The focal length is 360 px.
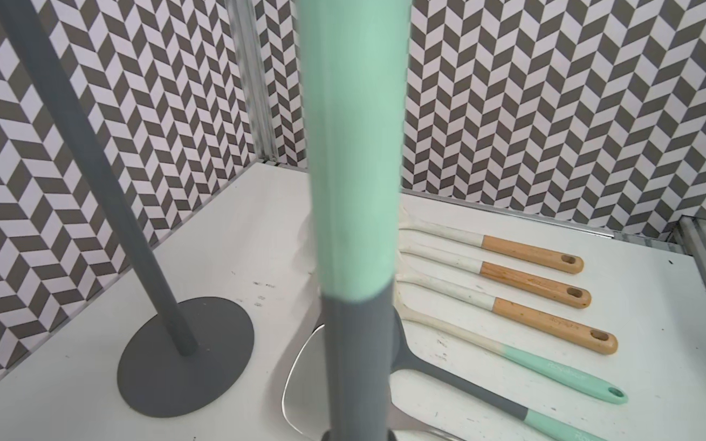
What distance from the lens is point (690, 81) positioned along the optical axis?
459 millimetres

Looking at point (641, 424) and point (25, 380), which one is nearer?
point (641, 424)

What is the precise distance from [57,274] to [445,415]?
460 mm

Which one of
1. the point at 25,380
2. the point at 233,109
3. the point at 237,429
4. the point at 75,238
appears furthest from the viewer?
the point at 233,109

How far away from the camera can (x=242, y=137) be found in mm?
680

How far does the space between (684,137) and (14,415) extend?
2.703 ft

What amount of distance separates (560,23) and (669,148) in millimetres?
214

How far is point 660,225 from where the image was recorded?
0.55 metres

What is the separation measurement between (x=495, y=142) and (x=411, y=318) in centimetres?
32.0

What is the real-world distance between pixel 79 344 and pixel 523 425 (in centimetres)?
46.6

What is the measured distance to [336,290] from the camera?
53 millimetres

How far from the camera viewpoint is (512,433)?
321 mm

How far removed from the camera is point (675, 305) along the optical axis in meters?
0.42

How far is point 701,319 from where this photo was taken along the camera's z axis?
1.336 feet

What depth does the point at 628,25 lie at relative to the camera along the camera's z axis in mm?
453

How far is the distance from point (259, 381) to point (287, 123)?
48.0cm

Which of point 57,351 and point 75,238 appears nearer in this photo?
point 57,351

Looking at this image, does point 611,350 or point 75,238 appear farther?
point 75,238

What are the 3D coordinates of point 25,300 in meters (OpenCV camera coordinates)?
(-0.371, 0.085, 0.387)

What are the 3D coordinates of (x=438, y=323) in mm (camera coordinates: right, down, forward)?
(92, 105, 396)

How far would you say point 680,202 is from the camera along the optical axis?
20.79 inches

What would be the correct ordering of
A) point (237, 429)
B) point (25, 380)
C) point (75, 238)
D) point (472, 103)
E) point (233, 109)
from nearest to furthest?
point (237, 429), point (25, 380), point (75, 238), point (472, 103), point (233, 109)

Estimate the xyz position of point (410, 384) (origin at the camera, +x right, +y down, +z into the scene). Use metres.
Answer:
(0.055, 0.151, 0.354)
